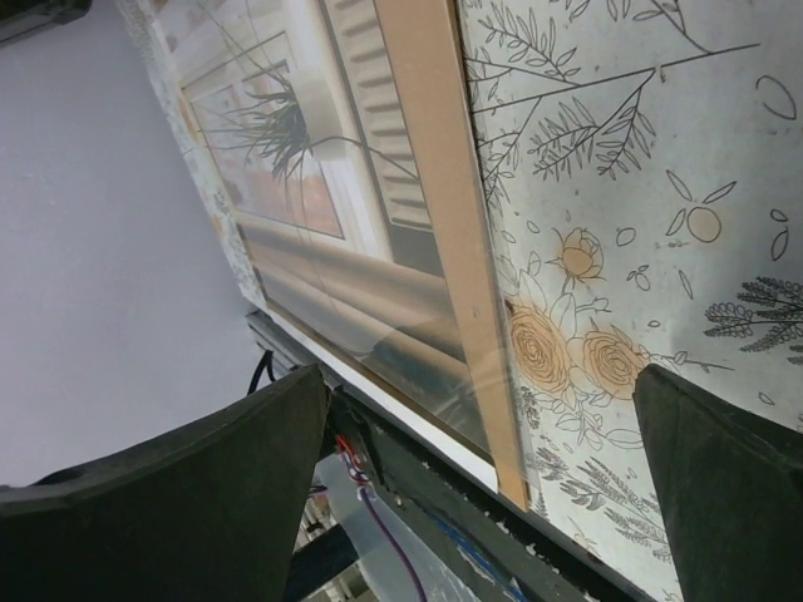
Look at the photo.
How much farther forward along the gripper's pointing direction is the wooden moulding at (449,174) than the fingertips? Still 8.8cm.
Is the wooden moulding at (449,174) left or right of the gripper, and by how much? It's 1.2cm to the left.
